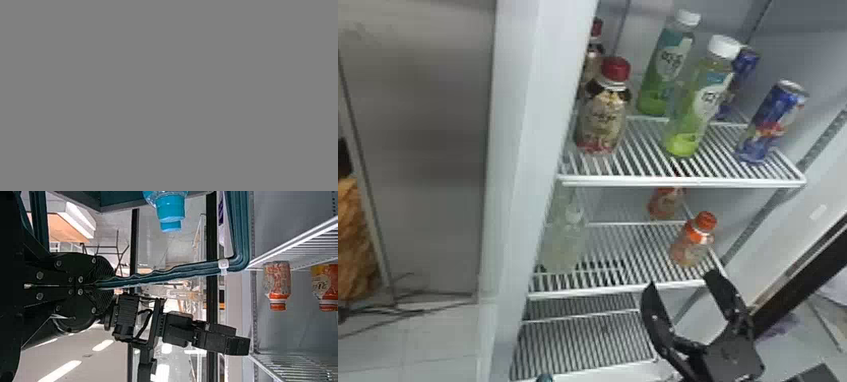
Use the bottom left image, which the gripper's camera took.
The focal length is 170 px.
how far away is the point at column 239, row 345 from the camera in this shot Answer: 26.4cm
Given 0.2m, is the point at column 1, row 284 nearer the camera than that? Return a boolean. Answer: true
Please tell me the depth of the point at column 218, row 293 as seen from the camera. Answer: 130.8cm
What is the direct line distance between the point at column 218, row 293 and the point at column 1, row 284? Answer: 130.9cm
